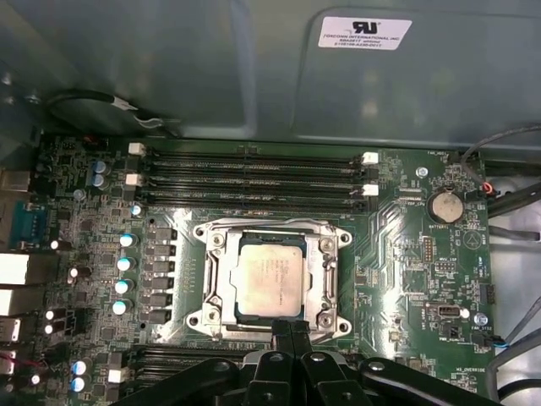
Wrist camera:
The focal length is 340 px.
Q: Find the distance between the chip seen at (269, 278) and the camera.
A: 8.1 in
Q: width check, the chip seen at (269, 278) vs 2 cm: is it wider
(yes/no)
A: yes
